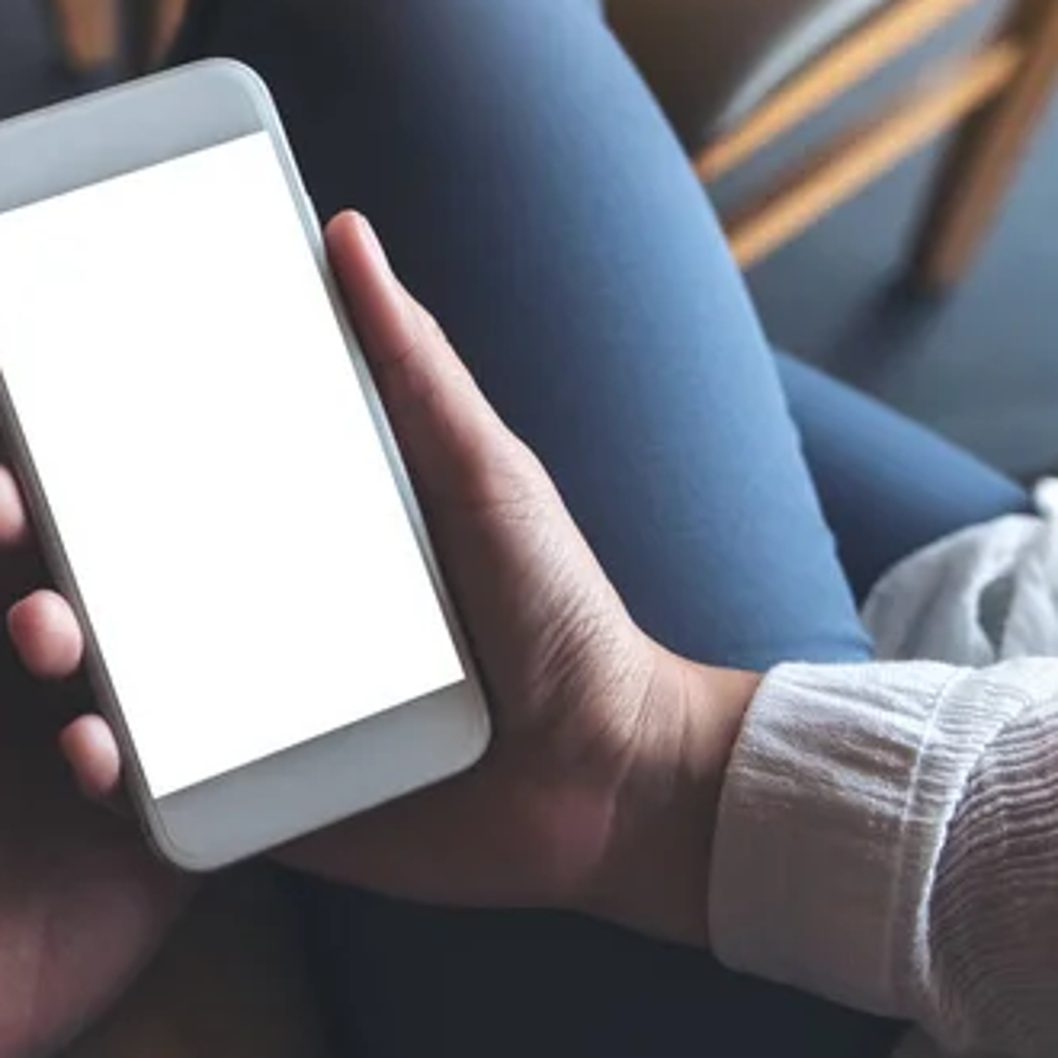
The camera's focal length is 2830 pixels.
How long is the white smartphone at (206, 460) at its longest point, in cm? A rough figure will do. Just the number. 14
Depth of the white smartphone at (206, 460) from the viewer, in cm? A rough figure will do. Just the number. 51
Let's figure out how wide the white smartphone at (206, 460) is. (Unit: cm) A rough figure will do. Just the number. 6
What depth would a depth sensor at the camera report for the white sweater cuff at (844, 822), in cm? A rough figure will do. Just the number. 49
